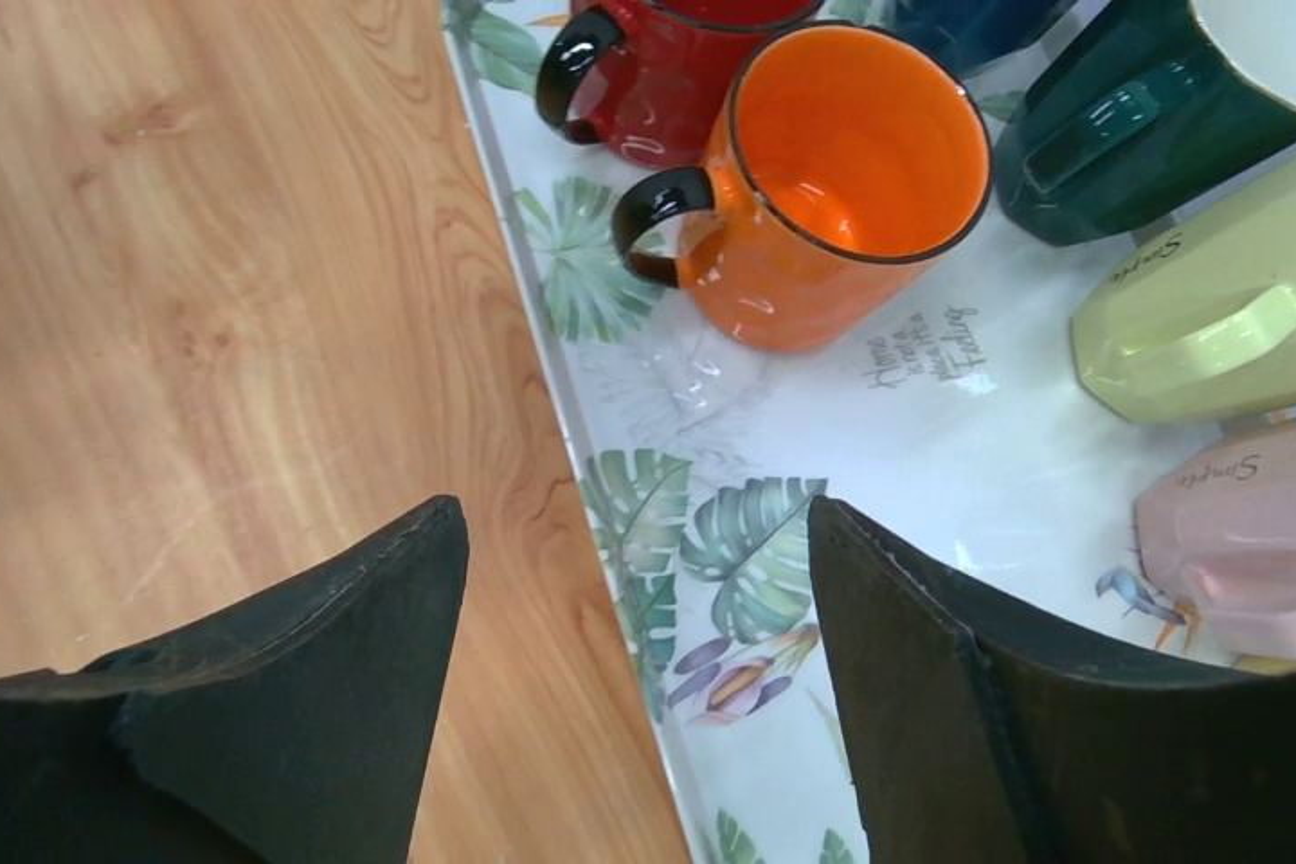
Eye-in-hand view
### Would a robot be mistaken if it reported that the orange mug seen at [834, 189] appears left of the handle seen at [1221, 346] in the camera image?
No.

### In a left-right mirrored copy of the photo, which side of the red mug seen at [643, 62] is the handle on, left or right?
Left.

